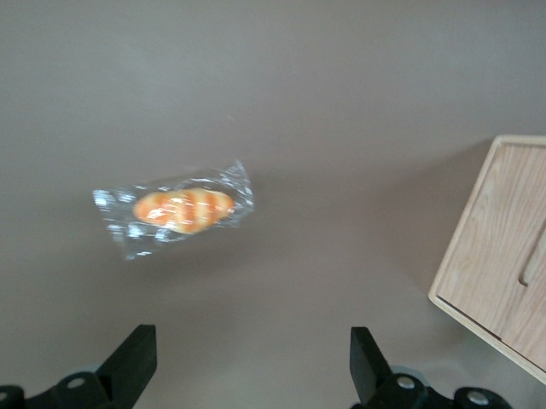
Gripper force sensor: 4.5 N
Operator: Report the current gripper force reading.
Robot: The gripper force reading is 4.5 N.
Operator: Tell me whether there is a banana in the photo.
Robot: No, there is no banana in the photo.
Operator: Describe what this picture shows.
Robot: A bread roll in clear plastic wrapping lies on a plain grey surface, with part of a light wooden cabinet at the right and two black gripper fingers at the bottom edge.
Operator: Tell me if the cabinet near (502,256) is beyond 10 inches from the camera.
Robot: Yes.
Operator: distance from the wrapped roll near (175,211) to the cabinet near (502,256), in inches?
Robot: 20.5
